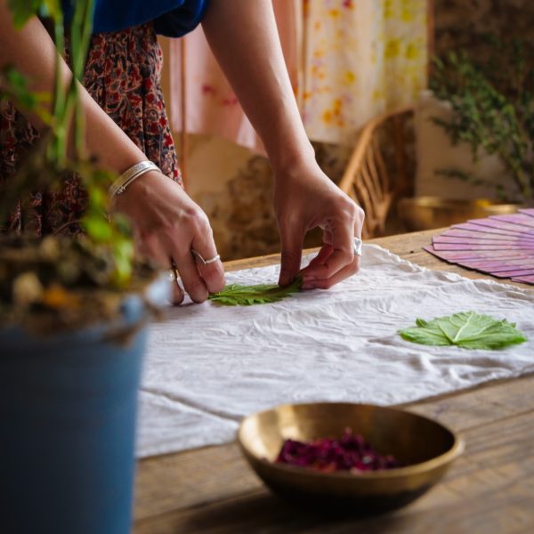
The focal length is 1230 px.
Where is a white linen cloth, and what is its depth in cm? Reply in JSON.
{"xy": [317, 349], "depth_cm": 132.4}
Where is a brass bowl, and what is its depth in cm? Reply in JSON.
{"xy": [348, 487], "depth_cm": 90.5}
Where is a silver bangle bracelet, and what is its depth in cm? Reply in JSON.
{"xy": [131, 177], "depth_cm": 143.2}
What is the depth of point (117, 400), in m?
0.848
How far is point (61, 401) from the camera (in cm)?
81.8
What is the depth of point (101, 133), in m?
1.446
